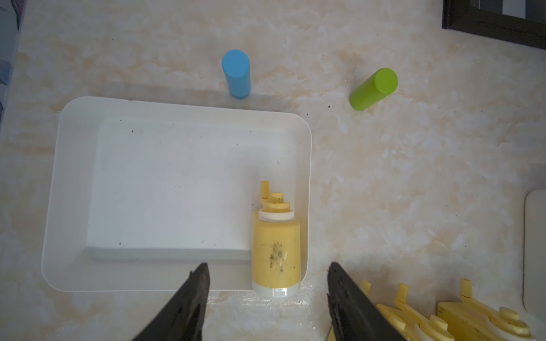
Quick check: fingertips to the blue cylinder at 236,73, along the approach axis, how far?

About 16.1 cm

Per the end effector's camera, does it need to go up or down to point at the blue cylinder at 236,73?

Up

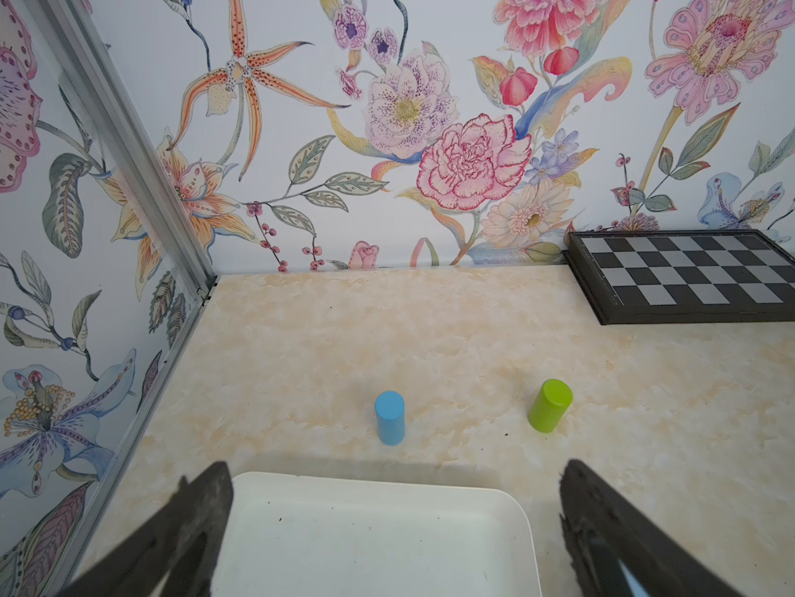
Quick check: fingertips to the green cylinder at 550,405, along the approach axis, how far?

About 18.9 cm

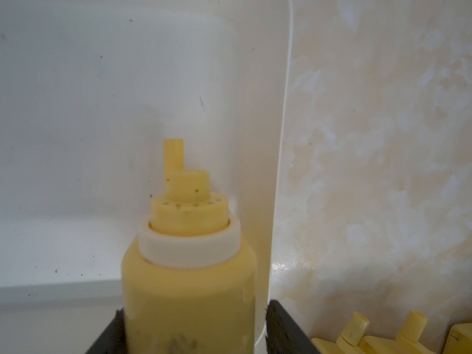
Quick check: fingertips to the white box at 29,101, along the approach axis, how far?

About 6.2 cm

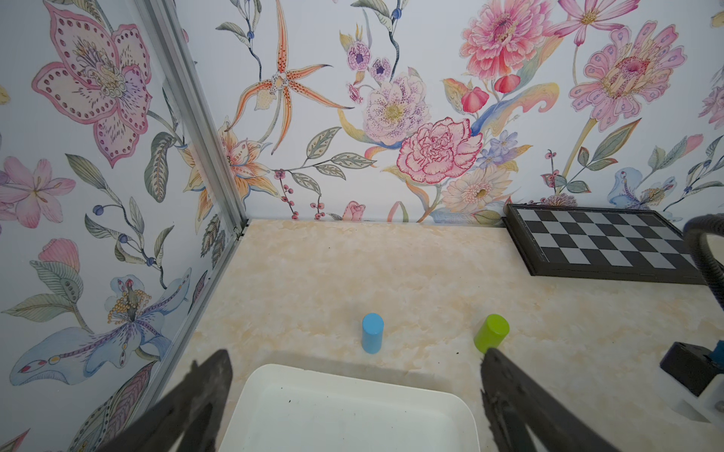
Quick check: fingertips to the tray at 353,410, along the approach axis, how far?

About 12.2 cm

